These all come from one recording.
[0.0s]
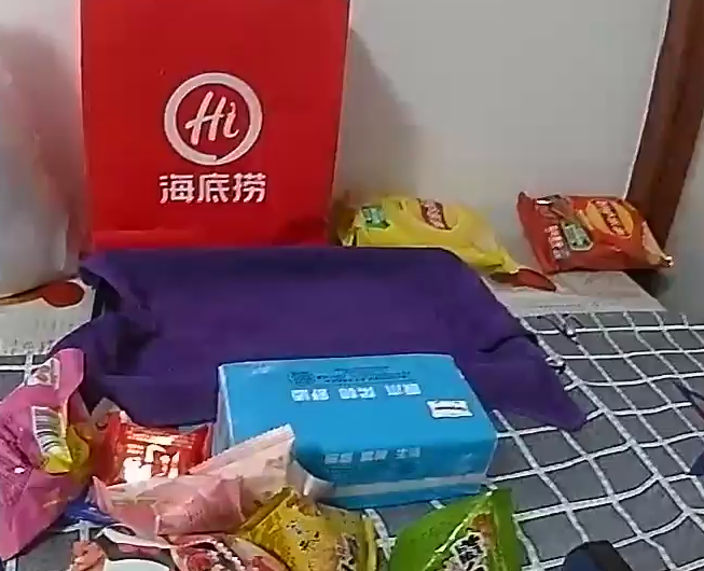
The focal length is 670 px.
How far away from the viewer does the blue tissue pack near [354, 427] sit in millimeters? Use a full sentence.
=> The range from the camera to the blue tissue pack near [354, 427] is 361 mm.
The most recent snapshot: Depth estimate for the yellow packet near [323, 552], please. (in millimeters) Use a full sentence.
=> The range from the camera to the yellow packet near [323, 552] is 304 mm.
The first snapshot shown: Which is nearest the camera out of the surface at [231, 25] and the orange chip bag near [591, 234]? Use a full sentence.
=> Weighing the surface at [231, 25] against the orange chip bag near [591, 234] for camera distance, the nearer is the surface at [231, 25].
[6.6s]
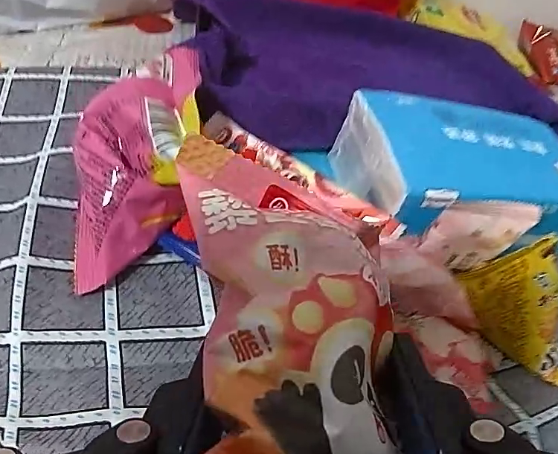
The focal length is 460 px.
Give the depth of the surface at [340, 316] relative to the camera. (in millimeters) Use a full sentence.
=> The distance between the camera and the surface at [340, 316] comes out to 88 mm.
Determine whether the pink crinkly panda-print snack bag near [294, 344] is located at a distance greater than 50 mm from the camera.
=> yes
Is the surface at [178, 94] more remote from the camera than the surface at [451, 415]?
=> yes
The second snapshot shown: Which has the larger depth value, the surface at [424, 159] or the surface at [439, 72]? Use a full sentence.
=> Of the surface at [424, 159] and the surface at [439, 72], the camera is farther from the surface at [439, 72].
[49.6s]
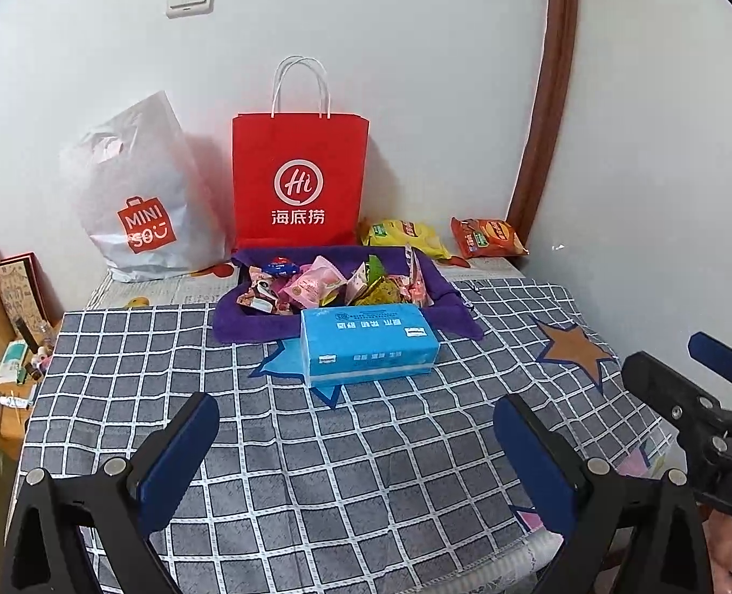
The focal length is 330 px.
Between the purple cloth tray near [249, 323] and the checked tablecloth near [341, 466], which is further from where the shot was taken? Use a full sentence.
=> Of the checked tablecloth near [341, 466] and the purple cloth tray near [249, 323], the one sitting further away is the purple cloth tray.
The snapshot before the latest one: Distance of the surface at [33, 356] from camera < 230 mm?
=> yes
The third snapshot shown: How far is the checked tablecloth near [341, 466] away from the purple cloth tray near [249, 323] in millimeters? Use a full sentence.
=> A straight line from the checked tablecloth near [341, 466] to the purple cloth tray near [249, 323] would be 216 mm long.
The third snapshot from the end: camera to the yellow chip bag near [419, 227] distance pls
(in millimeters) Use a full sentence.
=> The distance between the camera and the yellow chip bag near [419, 227] comes out to 684 mm.
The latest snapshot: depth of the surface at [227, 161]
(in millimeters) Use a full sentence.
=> The z-distance from the camera to the surface at [227, 161] is 564 mm.
